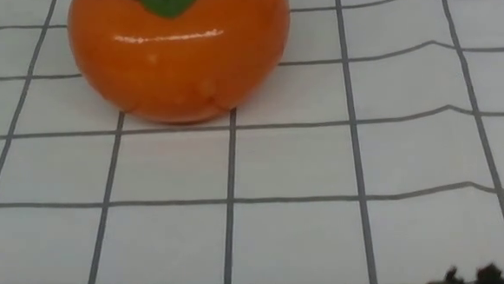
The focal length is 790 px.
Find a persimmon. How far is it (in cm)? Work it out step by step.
Pixel: (178, 26)
Edges: (72, 55), (289, 11)
Apparent span = √((289 − 72)² + (55 − 11)²) = 221 px
Physical span ≈ 8.4 cm
Distance from the camera = focal length × physical span ÷ apparent span = 790 × 8.4 ÷ 221 = 30.0 cm
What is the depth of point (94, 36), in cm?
29.6
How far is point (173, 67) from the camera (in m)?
0.286
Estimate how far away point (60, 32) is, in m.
0.387
